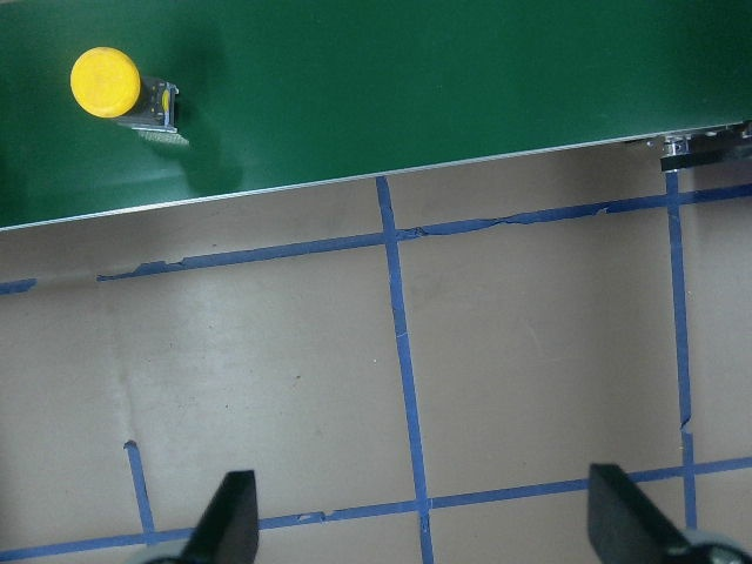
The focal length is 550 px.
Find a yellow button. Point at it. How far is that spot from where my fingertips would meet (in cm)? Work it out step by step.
Where the fingertips would meet: at (418, 478), depth ~ 16.0 cm
Yellow button: at (106, 81), depth ~ 30.4 cm
Ahead = object depth - fingertip depth = 30.4 - 16.0 = 14.4 cm
Right of the fingertips ~ -16.4 cm
Down from the fingertips ~ -17.0 cm
Straight-line distance = sqrt(ahead**2 + right**2 + down**2) = sqrt(14.4**2 + (-16.4)**2 + (-17.0)**2) = 27.7 cm
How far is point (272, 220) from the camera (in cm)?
45.3
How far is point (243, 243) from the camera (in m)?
0.456
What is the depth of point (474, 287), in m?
0.461
